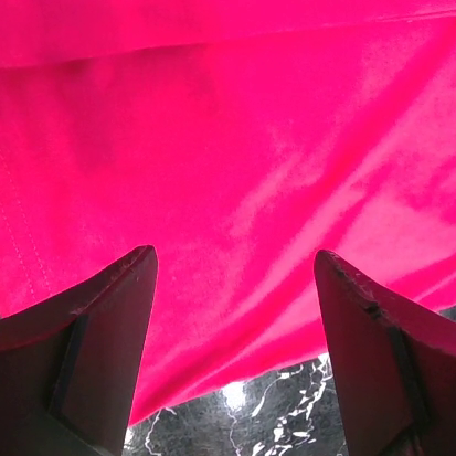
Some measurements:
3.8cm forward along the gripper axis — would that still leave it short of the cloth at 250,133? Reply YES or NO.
YES
